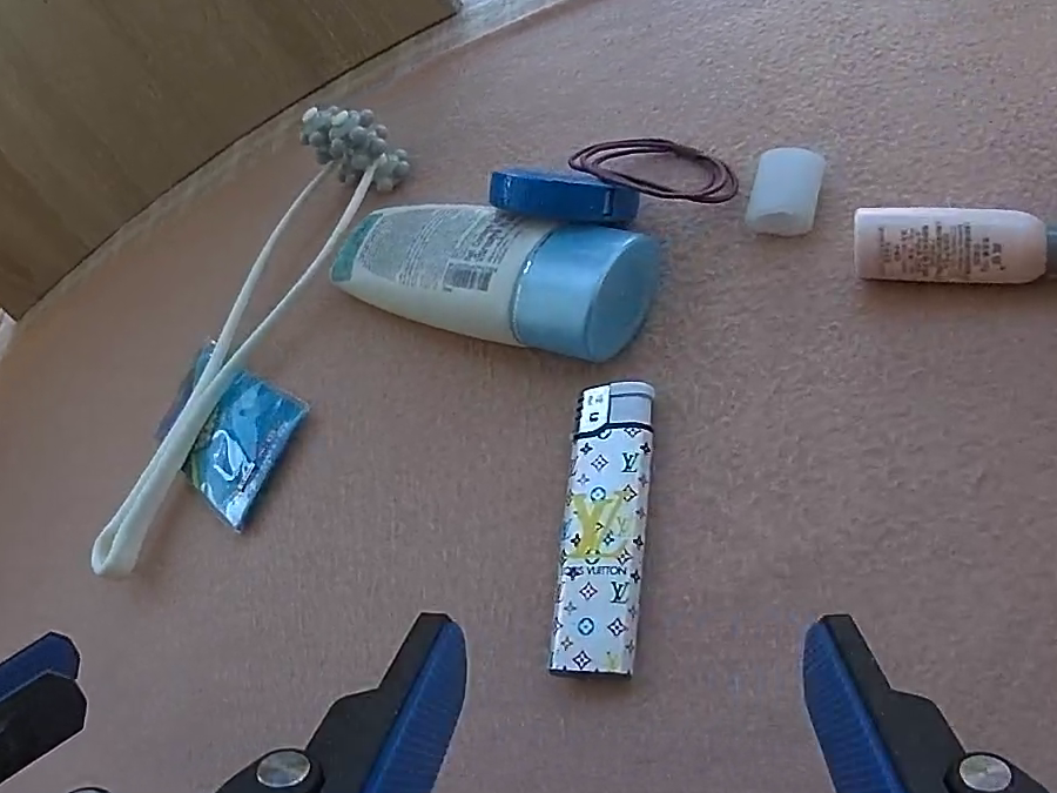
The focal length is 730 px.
Mirror the photo across its vertical centre line. From the patterned lighter, which way is the small white cap near (x=787, y=180) now, right or left?
left

With image x growing to the right, if the target is the patterned lighter and the gripper is at the small white cap near (x=787, y=180), is the error (target x minus gripper x) positive or negative?
negative

Reading the image from its top edge downward, does the small white cap near (x=787, y=180) come after the patterned lighter?
no

